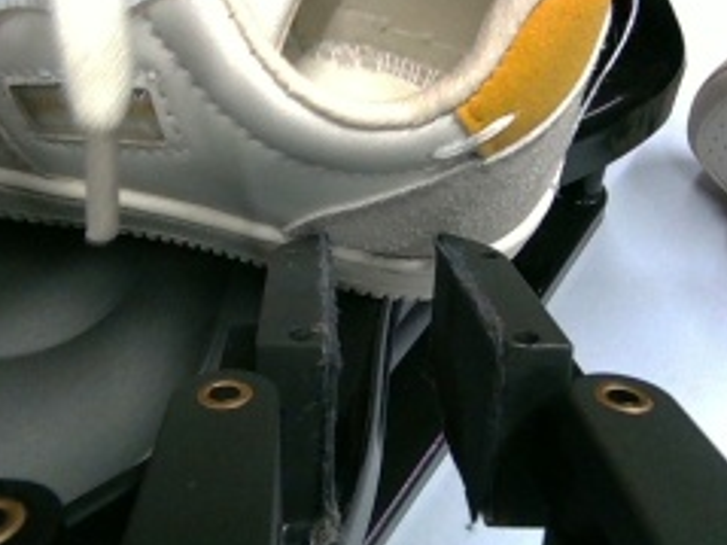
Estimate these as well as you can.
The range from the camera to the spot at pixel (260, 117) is 3 inches.
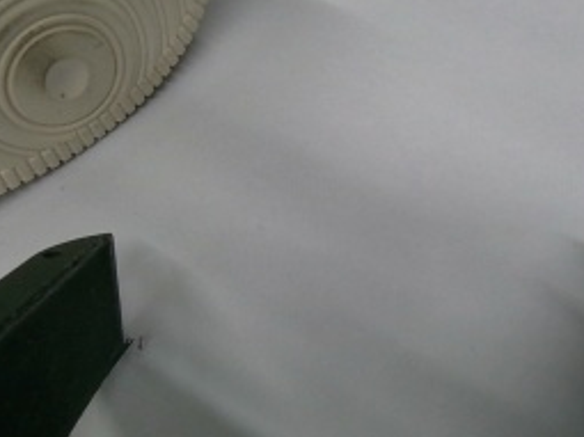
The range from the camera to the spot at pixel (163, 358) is 4 inches.
